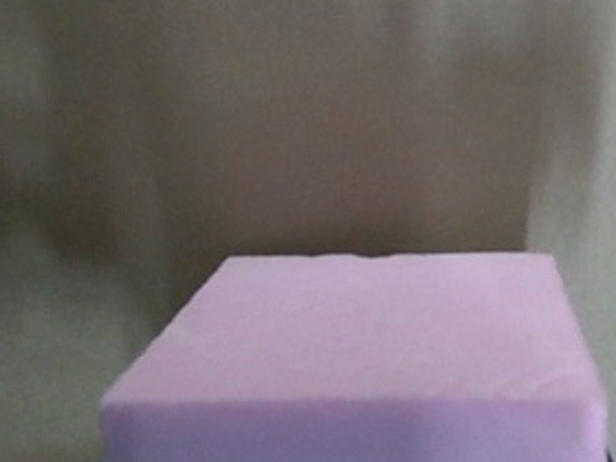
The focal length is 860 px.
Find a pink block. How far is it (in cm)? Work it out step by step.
Position in the image: (355, 447)
Endpoints: (106, 449), (606, 449)
Span in the image = 606 - 106 = 500 px
Physical span: about 6.4 cm
Depth = focal length * physical span / span in the image = 860 * 6.4 / 500 = 11.0 cm
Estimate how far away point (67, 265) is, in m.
0.16
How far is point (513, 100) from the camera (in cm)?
16.2
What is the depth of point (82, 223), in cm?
15.7
